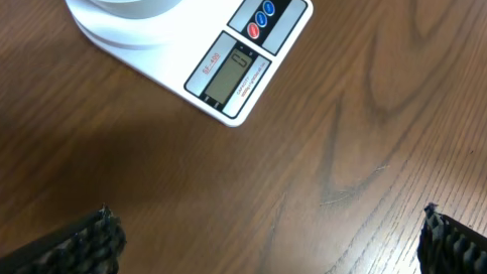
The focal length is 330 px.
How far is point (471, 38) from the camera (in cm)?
35.0
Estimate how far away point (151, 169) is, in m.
0.29
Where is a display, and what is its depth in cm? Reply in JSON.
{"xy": [234, 69], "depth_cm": 30.4}
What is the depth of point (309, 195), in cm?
29.9
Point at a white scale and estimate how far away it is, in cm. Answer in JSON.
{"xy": [209, 48], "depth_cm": 30.3}
